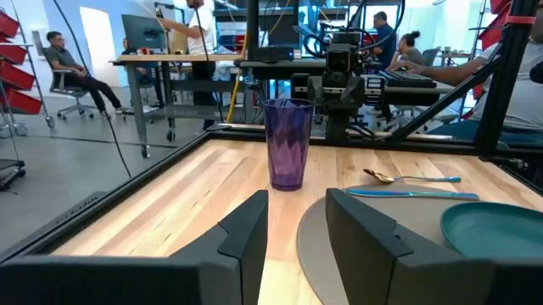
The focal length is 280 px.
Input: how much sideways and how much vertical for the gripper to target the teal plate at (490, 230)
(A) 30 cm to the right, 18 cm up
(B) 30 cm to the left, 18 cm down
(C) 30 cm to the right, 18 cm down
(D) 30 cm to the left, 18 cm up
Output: C
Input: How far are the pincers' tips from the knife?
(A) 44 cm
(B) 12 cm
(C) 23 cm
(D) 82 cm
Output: A
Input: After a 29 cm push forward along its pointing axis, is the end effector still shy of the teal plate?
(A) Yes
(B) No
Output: B
